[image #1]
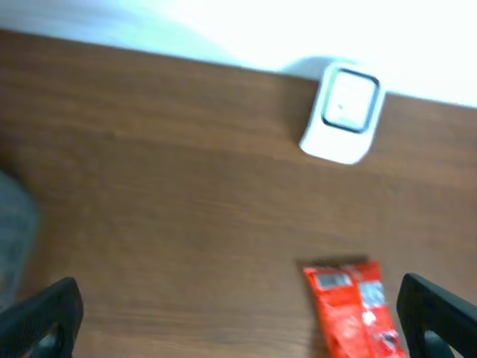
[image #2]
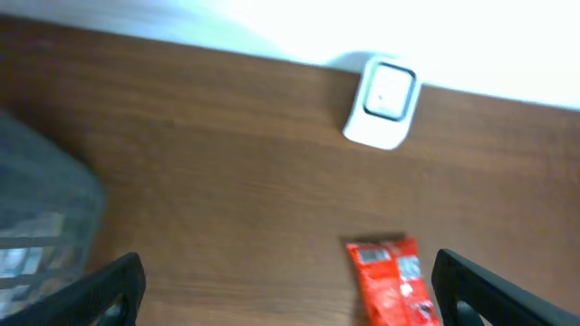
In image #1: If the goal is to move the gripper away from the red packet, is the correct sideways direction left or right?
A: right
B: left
B

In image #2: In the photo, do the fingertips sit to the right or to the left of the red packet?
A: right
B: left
B

